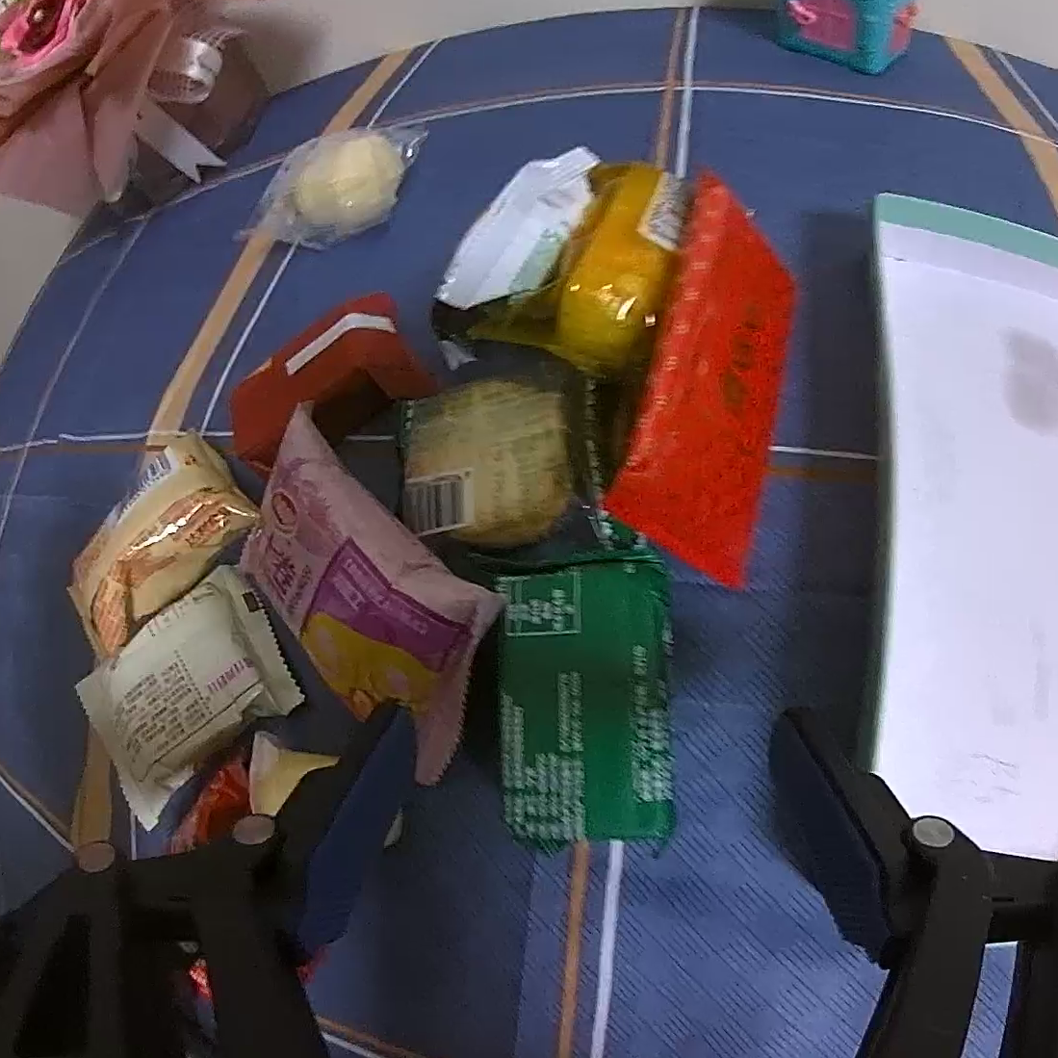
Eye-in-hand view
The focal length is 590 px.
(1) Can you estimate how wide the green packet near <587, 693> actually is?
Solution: 0.041 meters
